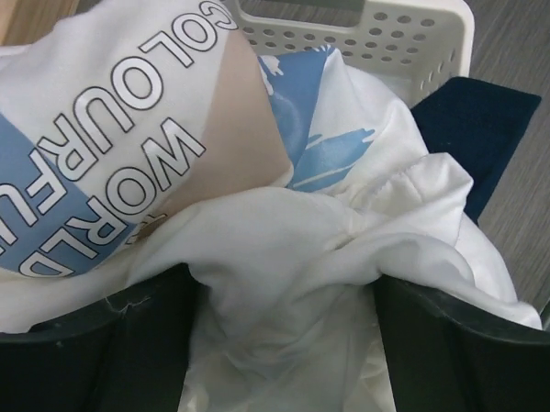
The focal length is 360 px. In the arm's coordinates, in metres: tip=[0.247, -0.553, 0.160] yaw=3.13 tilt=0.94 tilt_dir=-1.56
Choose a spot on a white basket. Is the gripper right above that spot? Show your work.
White basket: pixel (413, 43)
Going straight down, the gripper lands at: (288, 262)
Gap right in the picture ≈ 0.075 m
Gap up in the picture ≈ 0.136 m
Picture right, in the arm's axes = (cos(yaw), sin(yaw)) = (cos(3.13), sin(3.13)) = (-1.000, 0.012)
Picture up, in the arm's axes = (-sin(yaw), cos(yaw)) = (-0.012, -1.000)
Move = gap right × picture right + gap up × picture up = 0.075 × (-1.000, 0.012) + 0.136 × (-0.012, -1.000) = (-0.077, -0.135) m
Target = tip + move = (0.247, -0.553) + (-0.077, -0.135) = (0.170, -0.688) m
Distance to move = √((-0.077)² + (-0.135)²) = 0.155 m
Lined up (within 0.02 m)? 0.155 ≥ 0.02, so no
